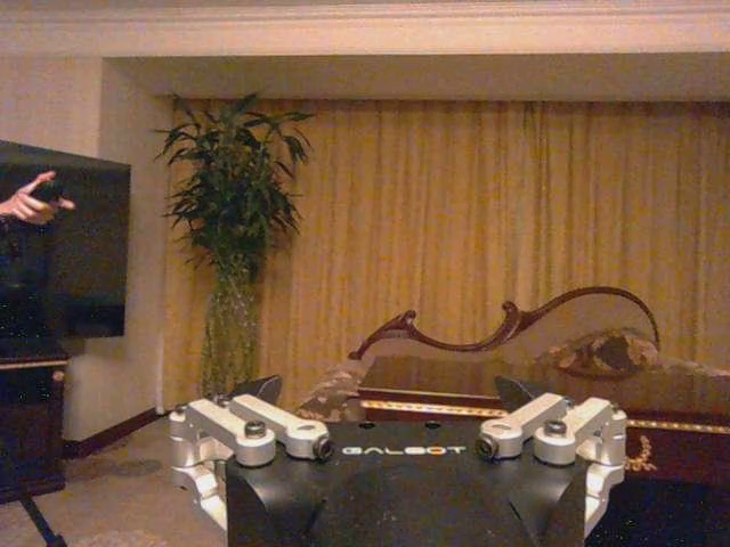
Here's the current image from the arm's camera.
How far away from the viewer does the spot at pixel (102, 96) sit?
2.57 m from the camera.
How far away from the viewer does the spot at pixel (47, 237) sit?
2.13 m from the camera.
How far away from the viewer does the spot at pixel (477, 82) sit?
2.75 m from the camera.
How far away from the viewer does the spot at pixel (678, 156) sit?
3.01 m from the camera.
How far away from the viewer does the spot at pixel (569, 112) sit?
3.08 m from the camera.
